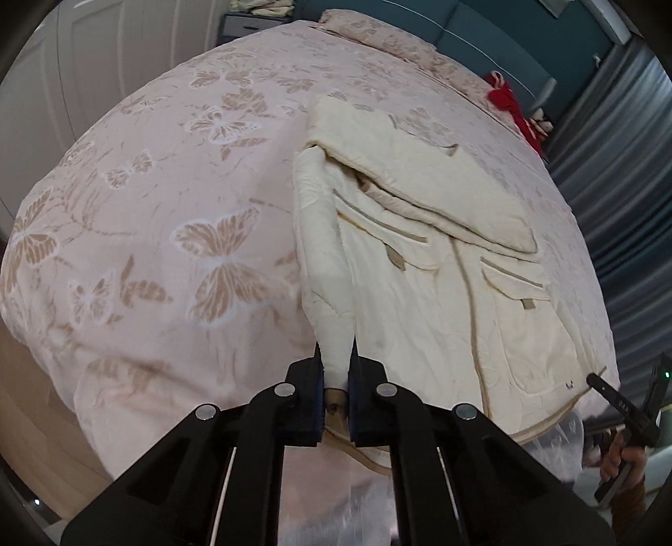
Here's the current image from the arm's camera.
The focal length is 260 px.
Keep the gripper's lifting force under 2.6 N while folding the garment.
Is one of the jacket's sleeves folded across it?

Yes, folded across

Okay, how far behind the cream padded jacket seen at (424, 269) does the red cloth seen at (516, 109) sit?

With the cream padded jacket seen at (424, 269) set to zero depth, the red cloth seen at (516, 109) sits at 0.848 m.

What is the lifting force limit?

The lifting force limit is 2.6 N.

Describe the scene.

A cream jacket lies on a bed with a pale pink, butterfly-patterned cover, and a black gripper holds part of it in the foreground. A hand holding another black device is visible at the right edge. Grey curtains hang on the right, and white panelled doors stand on the left.

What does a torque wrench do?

It tightens a bolt or nut to a chosen torque.

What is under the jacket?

The bed with its pink patterned cover is under the jacket.

